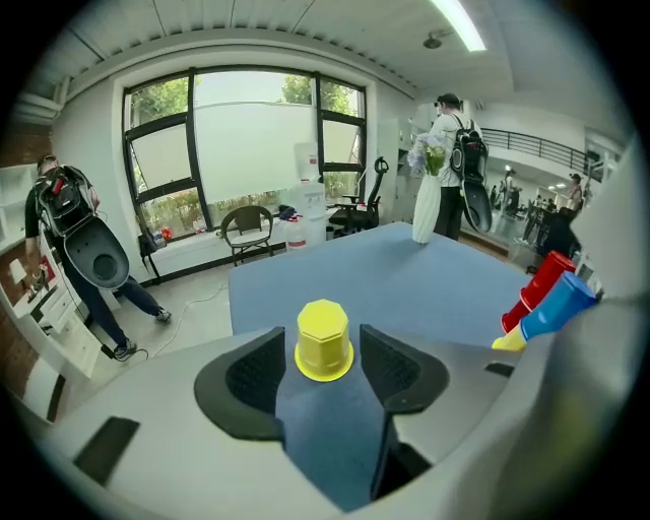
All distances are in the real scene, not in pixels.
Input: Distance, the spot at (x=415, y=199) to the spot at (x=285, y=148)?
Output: 2.391 metres
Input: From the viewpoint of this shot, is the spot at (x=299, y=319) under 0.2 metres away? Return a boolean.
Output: true
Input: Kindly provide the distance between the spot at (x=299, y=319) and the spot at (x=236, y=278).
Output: 0.254 metres
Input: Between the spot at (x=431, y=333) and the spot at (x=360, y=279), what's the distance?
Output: 0.168 metres
